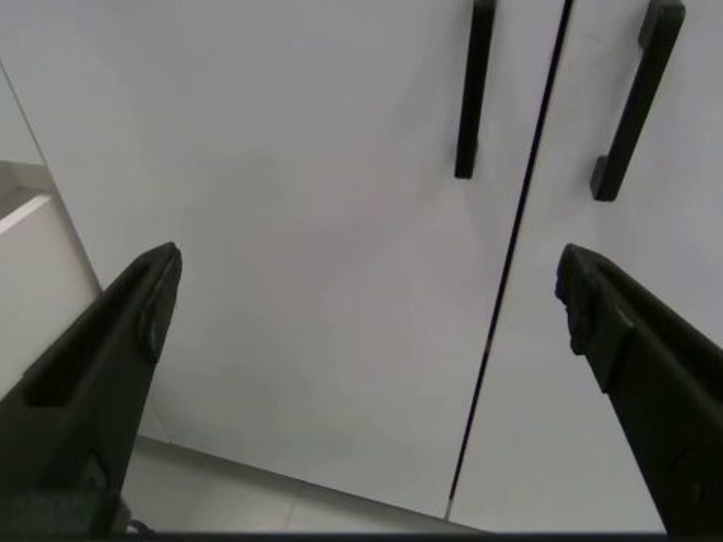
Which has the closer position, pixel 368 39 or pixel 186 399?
pixel 368 39

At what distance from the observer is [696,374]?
0.292 feet

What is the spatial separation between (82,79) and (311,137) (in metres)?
0.180

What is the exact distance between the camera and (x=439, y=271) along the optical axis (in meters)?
0.381

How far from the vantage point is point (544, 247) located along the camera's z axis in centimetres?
34.7

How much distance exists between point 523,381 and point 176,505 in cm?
56.4

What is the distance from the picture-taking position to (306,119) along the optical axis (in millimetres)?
328

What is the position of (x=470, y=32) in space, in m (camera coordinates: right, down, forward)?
(0.056, -0.124, 0.255)

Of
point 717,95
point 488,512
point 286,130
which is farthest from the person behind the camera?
point 488,512

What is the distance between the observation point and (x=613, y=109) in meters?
0.283

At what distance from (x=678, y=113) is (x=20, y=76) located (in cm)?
45.2

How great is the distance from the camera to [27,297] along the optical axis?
1.464 ft

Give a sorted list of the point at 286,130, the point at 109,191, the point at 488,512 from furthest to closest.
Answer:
the point at 488,512 → the point at 109,191 → the point at 286,130

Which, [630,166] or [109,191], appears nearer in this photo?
[630,166]

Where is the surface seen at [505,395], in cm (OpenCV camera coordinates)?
(13.0, 11.4, 44.9)

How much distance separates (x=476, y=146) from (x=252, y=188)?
6.70 inches

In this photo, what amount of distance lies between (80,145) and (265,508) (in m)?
0.562

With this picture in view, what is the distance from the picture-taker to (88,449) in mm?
74

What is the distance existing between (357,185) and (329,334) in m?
0.163

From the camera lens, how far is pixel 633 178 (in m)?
0.304

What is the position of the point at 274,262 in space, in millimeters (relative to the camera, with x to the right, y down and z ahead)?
(-75, -6, 417)

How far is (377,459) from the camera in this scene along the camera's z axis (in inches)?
22.62

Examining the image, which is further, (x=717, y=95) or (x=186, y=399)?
(x=186, y=399)
